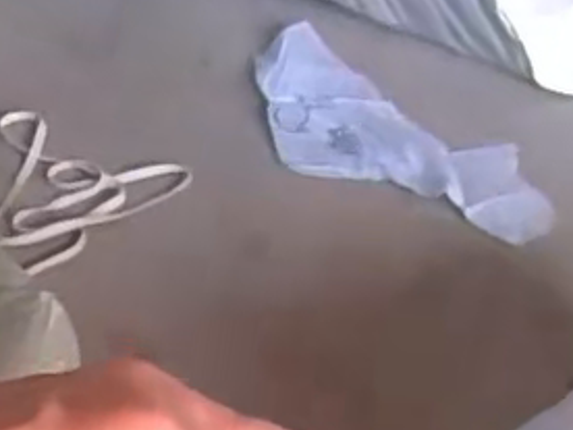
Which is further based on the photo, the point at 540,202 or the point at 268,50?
the point at 268,50

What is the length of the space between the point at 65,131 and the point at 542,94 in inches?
15.60

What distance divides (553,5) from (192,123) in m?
0.309

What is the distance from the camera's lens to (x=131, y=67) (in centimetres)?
103.1

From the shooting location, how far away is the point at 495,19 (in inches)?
37.61

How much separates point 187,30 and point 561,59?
326mm

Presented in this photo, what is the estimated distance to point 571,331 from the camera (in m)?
0.816

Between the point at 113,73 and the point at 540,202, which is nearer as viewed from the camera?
the point at 540,202

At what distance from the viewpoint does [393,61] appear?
1055 millimetres

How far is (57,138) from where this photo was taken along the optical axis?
98.2 cm

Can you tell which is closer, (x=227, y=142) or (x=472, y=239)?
(x=472, y=239)

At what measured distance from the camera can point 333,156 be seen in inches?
37.60

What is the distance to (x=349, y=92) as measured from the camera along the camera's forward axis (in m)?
0.988

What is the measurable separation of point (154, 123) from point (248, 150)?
0.275 ft

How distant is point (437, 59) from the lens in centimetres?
102.8

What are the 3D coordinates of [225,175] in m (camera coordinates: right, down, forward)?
(-0.049, -0.031, 0.953)

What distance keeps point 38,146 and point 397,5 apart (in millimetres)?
323

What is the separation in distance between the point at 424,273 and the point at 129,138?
277 mm

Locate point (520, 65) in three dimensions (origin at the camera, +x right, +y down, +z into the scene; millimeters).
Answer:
(191, -122, 974)

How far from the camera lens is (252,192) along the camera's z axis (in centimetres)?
94.6

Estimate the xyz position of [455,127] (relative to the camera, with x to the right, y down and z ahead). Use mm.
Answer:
(149, -77, 1049)
